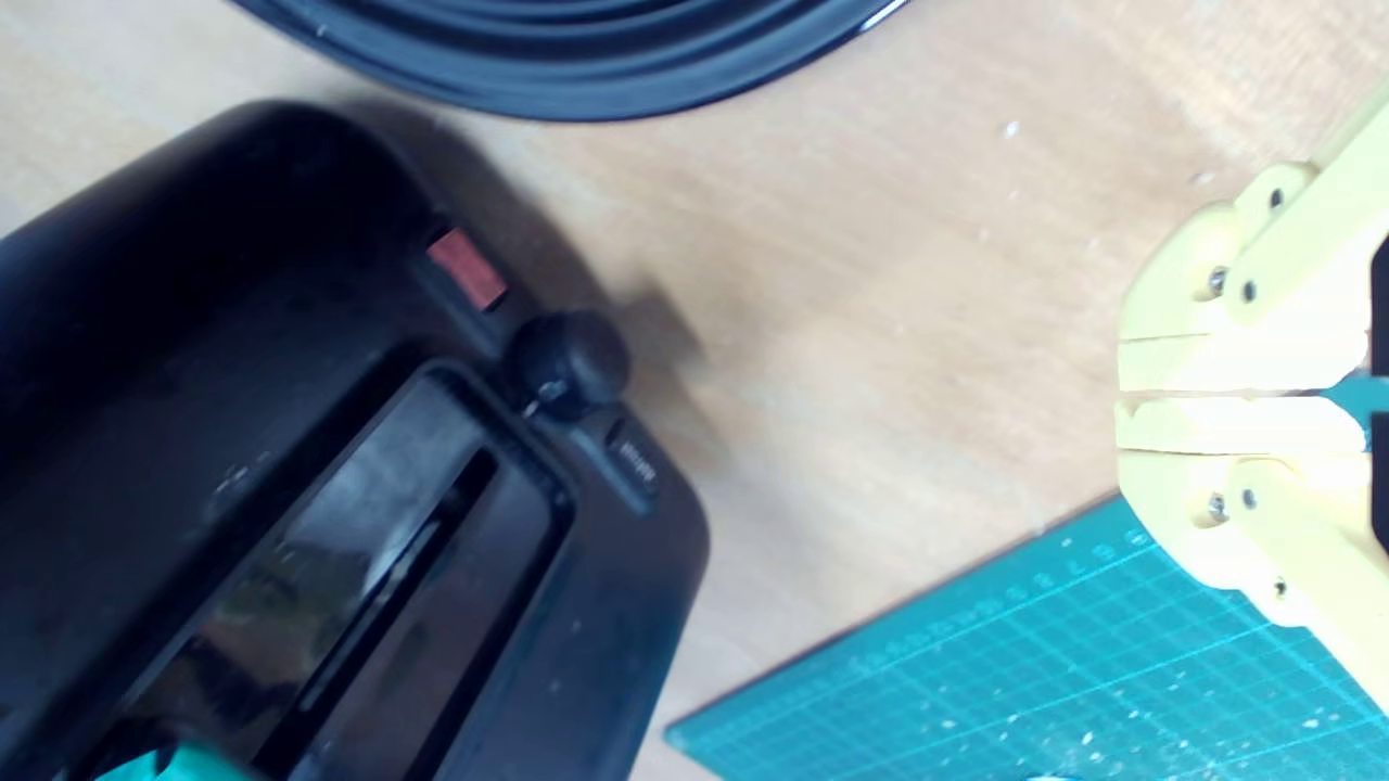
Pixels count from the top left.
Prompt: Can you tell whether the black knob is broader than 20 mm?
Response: Yes.

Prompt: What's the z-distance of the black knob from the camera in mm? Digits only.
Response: 260

